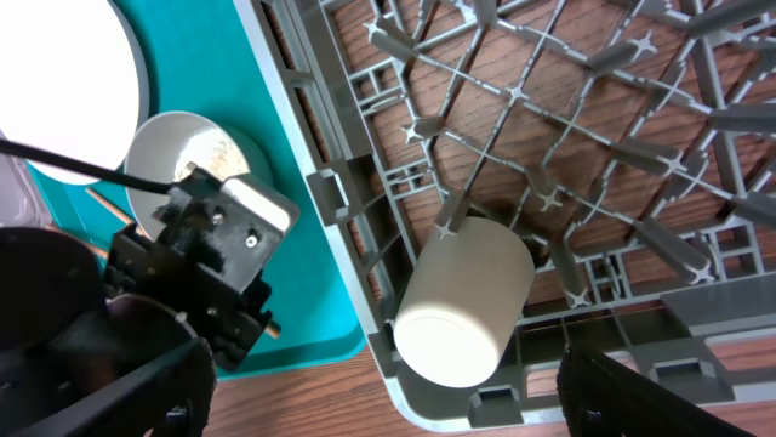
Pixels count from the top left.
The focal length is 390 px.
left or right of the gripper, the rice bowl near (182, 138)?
left

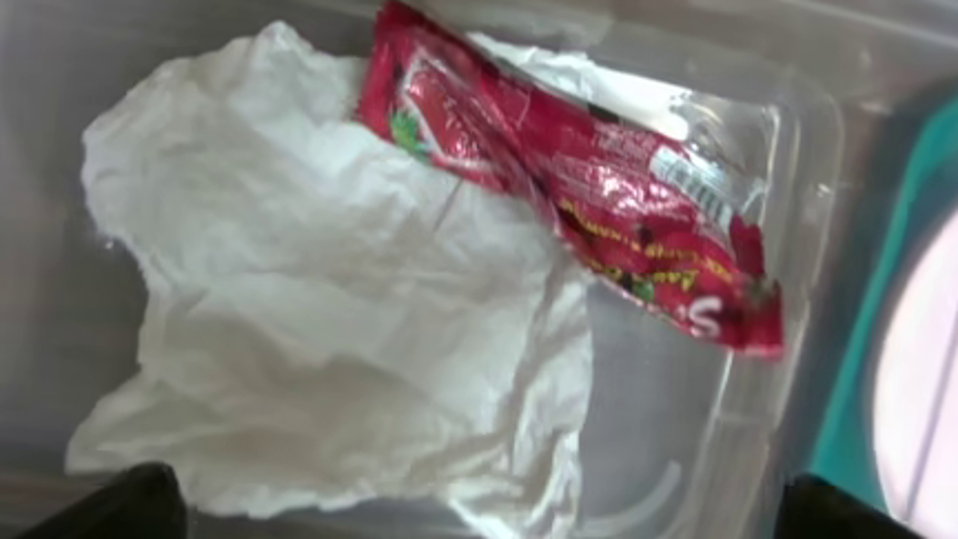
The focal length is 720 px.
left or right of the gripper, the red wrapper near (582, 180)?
right

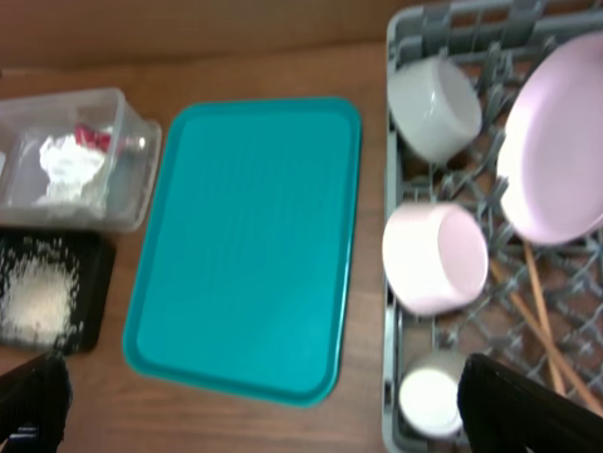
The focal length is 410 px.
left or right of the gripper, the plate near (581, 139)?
right

